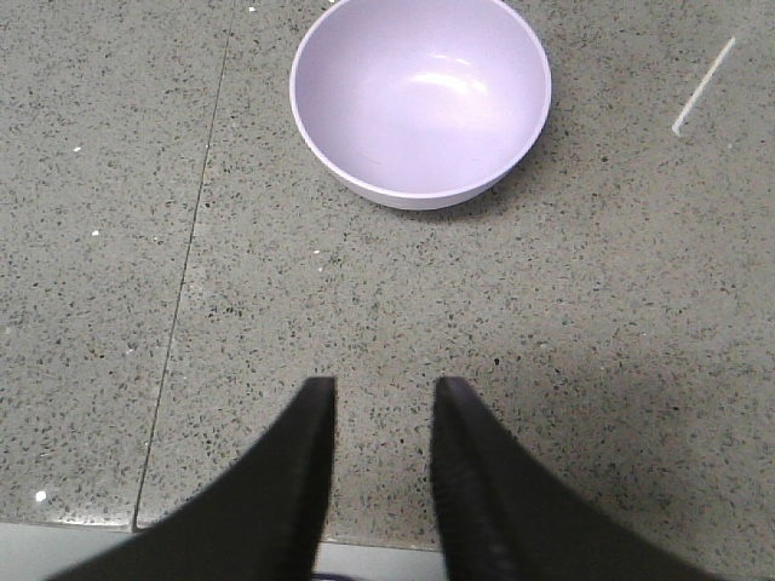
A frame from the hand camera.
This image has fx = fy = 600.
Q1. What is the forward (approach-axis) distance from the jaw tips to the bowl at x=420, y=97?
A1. approx. 10.7 in

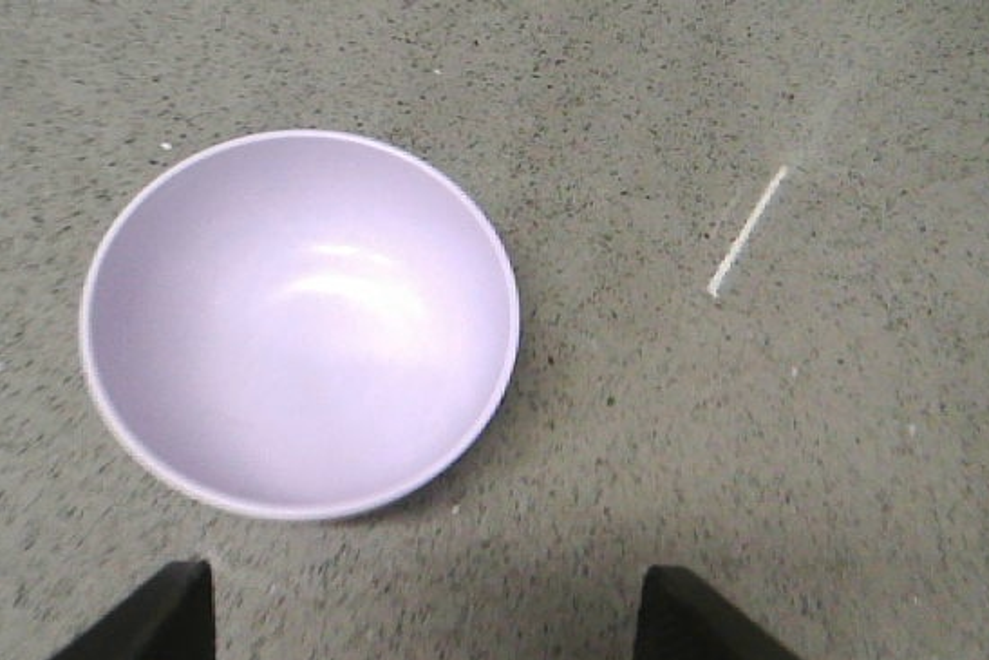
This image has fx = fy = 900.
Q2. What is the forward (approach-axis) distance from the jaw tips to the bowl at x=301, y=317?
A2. approx. 8.4 in

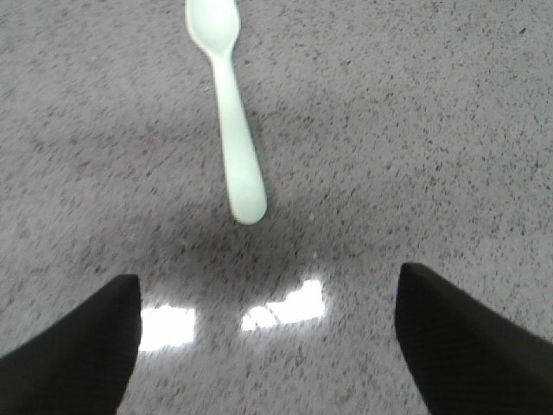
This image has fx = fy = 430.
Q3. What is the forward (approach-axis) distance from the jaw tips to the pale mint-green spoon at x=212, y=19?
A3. approx. 7.4 in

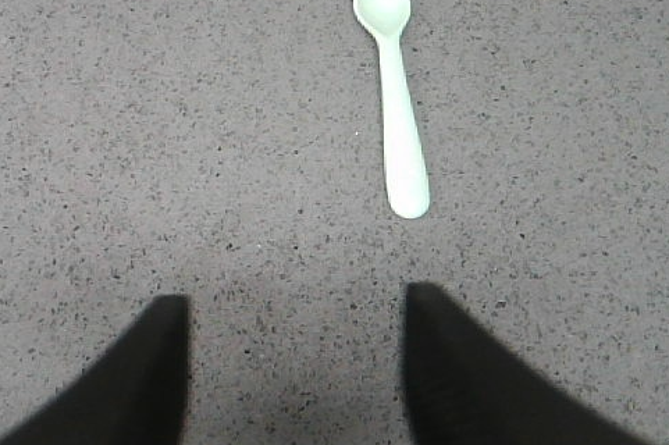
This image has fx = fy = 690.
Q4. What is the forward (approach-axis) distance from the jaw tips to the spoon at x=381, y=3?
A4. approx. 11.7 in

